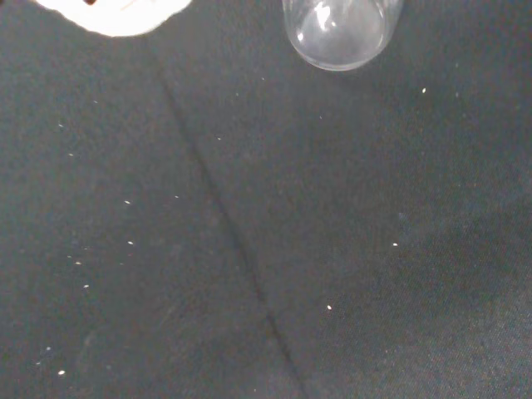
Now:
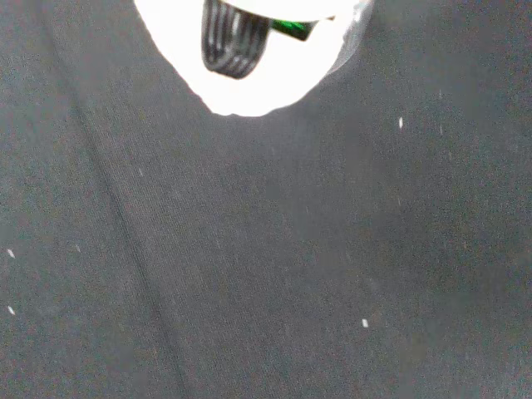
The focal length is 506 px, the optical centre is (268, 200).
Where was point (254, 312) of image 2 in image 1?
[307, 240]
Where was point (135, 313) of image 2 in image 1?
[216, 243]
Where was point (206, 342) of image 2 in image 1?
[271, 263]
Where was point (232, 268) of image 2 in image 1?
[288, 207]
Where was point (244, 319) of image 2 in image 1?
[300, 245]
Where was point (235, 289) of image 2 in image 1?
[292, 223]
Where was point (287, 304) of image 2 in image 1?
[333, 233]
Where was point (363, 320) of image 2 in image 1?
[394, 244]
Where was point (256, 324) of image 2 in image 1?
[309, 249]
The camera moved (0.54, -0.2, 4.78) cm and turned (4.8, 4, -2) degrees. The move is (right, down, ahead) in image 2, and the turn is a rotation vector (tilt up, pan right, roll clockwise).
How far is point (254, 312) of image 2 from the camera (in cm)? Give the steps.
Same point in image 1: (307, 240)
Lens distortion: small
With the camera's turn undone = (307, 240) rotated by (-4.8, -4, 2) degrees = (270, 284)
Disparity in y = 284 - 312 = -28 px
Pixels from centre = 284 - 200 = 84 px
Depth = (focal length * move down - pixels from centre * move ahead) / disparity = (506 * (-0.2) - 84 * 4.78) / (-28) = (-101.2 - 401.52) / (-28) = -502.72 / (-28) = 18.0 cm
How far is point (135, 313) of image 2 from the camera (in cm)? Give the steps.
Same point in image 1: (216, 243)
Lens distortion: small
With the camera's turn undone = (216, 243) rotated by (-4.8, -4, 2) degrees = (177, 284)
Disparity in x = 177 - 135 = 42 px
Pixels from centre = 177 - 268 = -91 px
Depth = (focal length * move right - pixels from centre * move ahead) / disparity = (506 * 0.54 - (-91) * 4.78) / 42 = (273.24 - (-434.98)) / 42 = 708.22 / 42 = 16.9 cm
